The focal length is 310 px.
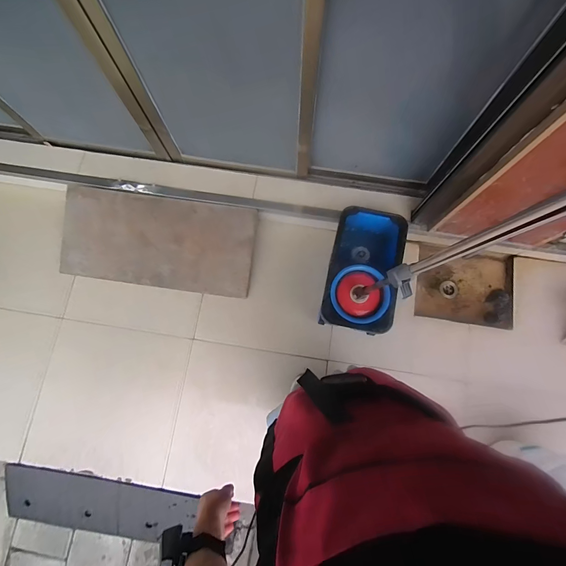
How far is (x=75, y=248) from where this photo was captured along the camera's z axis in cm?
137.4

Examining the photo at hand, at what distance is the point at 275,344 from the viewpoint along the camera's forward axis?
1.365 m

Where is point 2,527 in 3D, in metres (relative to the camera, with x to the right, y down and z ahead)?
(-0.964, 0.842, 1.088)

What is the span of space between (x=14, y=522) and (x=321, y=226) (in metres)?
1.551

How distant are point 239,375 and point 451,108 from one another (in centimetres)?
175.4

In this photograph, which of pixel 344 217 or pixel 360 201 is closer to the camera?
pixel 344 217

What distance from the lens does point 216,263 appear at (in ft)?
4.577

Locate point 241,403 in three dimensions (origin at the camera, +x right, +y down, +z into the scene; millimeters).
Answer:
(-175, 505, 1307)

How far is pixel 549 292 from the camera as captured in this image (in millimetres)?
1377

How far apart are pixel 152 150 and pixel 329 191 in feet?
2.491

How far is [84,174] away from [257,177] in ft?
2.380

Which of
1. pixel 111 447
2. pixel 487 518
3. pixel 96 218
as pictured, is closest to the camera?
pixel 487 518

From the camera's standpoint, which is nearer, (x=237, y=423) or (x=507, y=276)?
(x=237, y=423)

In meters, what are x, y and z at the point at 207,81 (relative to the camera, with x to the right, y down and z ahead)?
(-0.248, -0.657, 1.030)

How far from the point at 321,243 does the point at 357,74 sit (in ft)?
3.392

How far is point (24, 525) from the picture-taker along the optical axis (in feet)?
3.585

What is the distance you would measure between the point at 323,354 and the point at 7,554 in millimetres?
1270

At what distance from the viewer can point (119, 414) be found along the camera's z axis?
125.8 centimetres

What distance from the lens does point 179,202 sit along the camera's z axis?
133.2 centimetres

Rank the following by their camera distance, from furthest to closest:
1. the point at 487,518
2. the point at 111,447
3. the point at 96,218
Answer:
the point at 96,218
the point at 111,447
the point at 487,518

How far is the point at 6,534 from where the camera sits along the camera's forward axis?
107.9cm

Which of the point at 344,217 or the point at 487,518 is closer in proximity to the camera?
the point at 487,518

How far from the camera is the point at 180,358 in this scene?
133.7 centimetres
